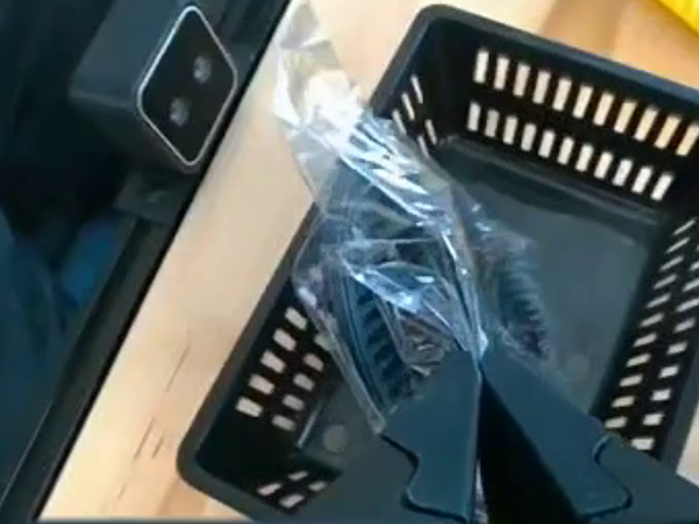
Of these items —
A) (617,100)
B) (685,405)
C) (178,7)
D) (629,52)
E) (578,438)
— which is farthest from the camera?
(629,52)

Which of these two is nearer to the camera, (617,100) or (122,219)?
(617,100)

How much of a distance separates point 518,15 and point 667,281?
122mm

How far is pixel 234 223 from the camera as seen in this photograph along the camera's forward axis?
0.796 ft

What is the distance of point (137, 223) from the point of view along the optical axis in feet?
0.807

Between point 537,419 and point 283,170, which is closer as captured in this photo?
point 537,419

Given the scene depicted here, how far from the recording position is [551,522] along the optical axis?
0.211 ft

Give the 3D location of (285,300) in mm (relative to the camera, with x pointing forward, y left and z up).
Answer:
(180, 16, -10)

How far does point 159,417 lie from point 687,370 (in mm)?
160

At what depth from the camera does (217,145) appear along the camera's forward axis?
0.256m

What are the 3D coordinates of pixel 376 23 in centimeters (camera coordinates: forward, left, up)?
(26.3, -1.1, 9.4)

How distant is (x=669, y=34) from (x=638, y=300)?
110mm

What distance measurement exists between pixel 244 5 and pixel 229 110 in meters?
0.046

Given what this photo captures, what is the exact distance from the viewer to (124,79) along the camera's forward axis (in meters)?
0.203

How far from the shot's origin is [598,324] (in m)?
0.209

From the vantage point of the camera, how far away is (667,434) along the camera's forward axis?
15.1 centimetres

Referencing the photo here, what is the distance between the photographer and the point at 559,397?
0.083 metres
